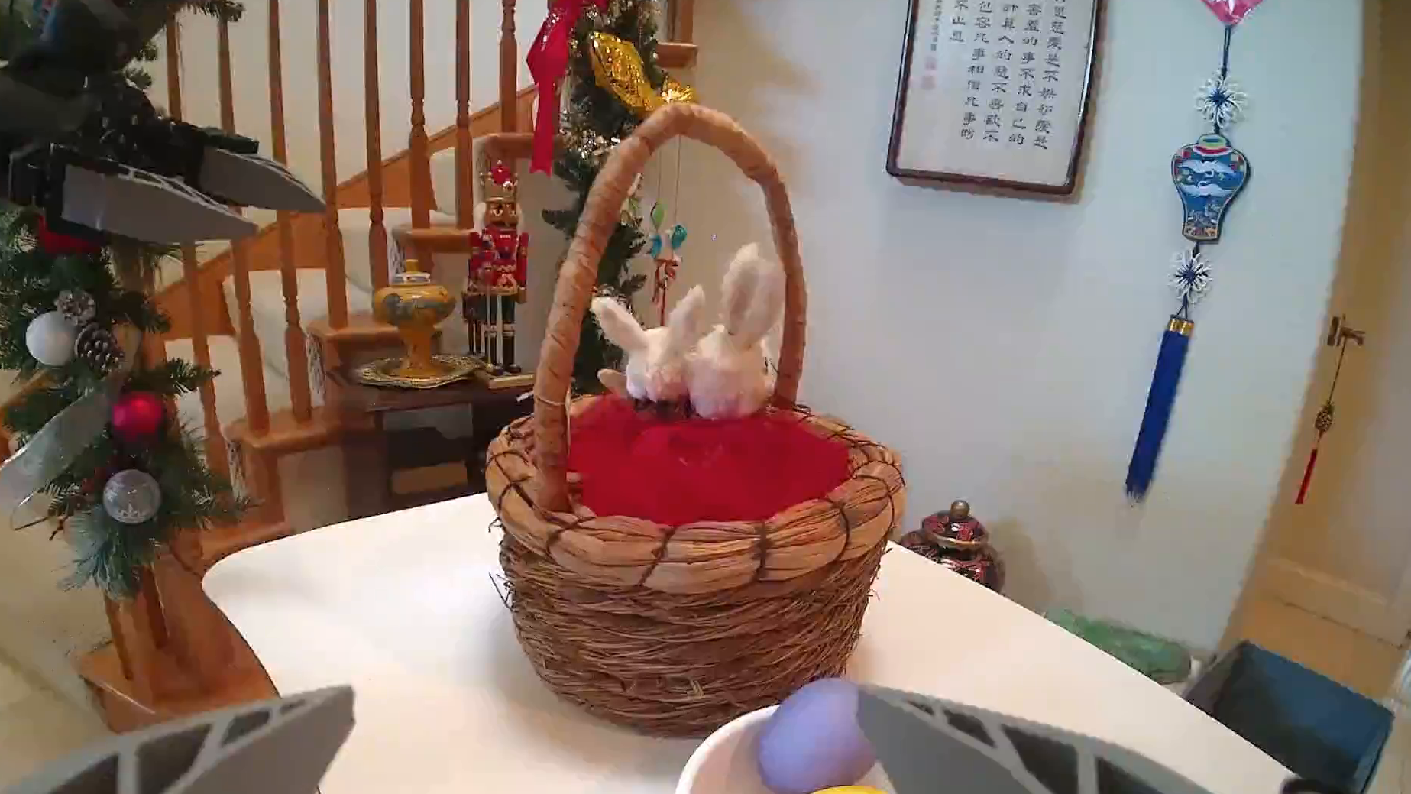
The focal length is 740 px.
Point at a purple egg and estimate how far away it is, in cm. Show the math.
Position in the image: (813, 748)
Edge pixels: (798, 690), (823, 788)
Size in pixels = √((823 − 798)² + (788 − 690)²) = 101 px
True size ≈ 3.7 cm
Distance = focal length × true size / size in pixels = 740 × 3.7 / 101 = 27.1 cm
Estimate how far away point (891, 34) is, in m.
1.339
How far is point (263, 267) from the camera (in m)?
1.407
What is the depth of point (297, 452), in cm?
147.3
